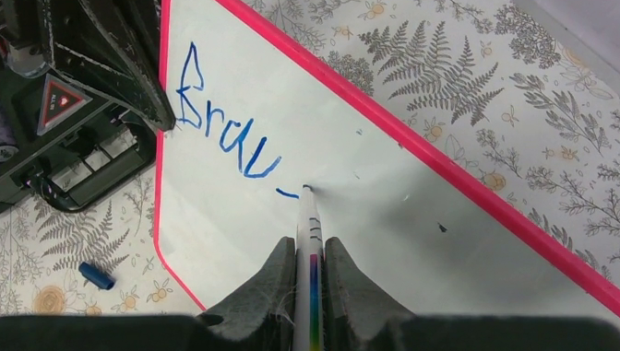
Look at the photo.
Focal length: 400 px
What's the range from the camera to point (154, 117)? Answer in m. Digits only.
0.265

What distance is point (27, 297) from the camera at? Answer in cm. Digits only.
43.3

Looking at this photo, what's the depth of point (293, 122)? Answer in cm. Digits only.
19.6

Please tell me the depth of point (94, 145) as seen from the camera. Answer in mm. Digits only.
434

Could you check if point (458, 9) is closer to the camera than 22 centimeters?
no

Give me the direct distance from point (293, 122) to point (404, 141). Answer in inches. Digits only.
2.4

